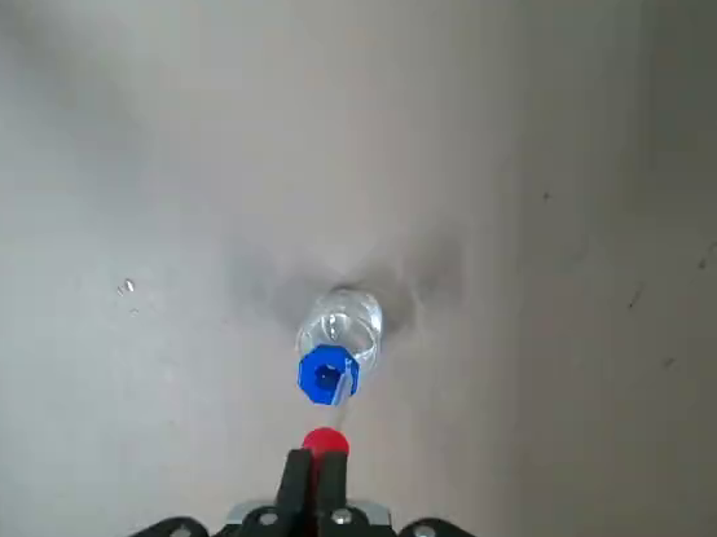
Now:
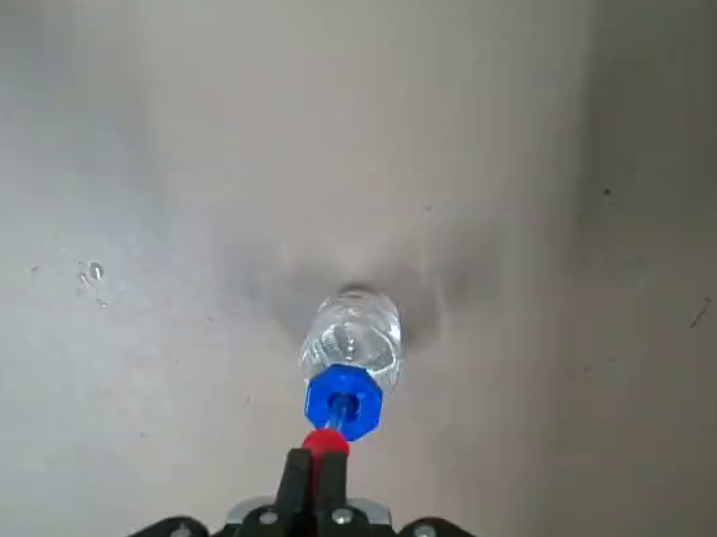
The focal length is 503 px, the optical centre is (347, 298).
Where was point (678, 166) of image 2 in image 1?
[605, 171]
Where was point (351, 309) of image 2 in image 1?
[337, 304]
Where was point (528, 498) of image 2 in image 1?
[506, 467]
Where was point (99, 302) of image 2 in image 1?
[128, 311]
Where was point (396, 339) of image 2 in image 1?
[376, 327]
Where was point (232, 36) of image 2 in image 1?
[229, 87]
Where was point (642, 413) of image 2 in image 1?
[598, 385]
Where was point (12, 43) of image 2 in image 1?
[55, 104]
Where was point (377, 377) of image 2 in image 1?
[358, 358]
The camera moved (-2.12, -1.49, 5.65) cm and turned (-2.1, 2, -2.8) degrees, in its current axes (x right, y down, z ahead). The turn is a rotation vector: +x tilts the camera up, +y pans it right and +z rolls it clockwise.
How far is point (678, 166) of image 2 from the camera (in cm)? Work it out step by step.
Same point in image 1: (605, 171)
Lens distortion: small
Corrected for the turn = (605, 171) rotated by (2.1, -2, 2.8) degrees = (592, 166)
Parallax in x = 592 − 678 = -86 px
Pixels from centre = 592 − 347 = 245 px
Depth = (focal length × move right − pixels from centre × move ahead) ÷ parallax = (503 × (-2.12) − 245 × 5.65) ÷ (-86) = (-1066.36 − 1384.25) ÷ (-86) = -2450.61 ÷ (-86) = 28.5 cm
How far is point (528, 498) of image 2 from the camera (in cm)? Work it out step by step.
Same point in image 1: (506, 467)
Lens distortion: small
Corrected for the turn = (506, 467) rotated by (2.1, -2, 2.8) degrees = (477, 452)
Parallax in x = 477 − 528 = -51 px
Pixels from centre = 477 − 347 = 130 px
Depth = (focal length × move right − pixels from centre × move ahead) ÷ parallax = (503 × (-2.12) − 130 × 5.65) ÷ (-51) = (-1066.36 − 734.5) ÷ (-51) = -1800.86 ÷ (-51) = 35.3 cm
